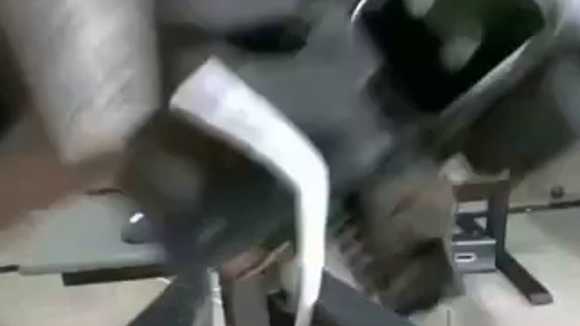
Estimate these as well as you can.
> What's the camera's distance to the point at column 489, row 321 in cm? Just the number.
223.8
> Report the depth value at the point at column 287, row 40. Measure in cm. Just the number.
14.6
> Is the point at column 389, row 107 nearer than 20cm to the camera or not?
yep
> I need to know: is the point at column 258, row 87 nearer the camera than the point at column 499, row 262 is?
yep
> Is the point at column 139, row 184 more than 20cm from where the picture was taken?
nope
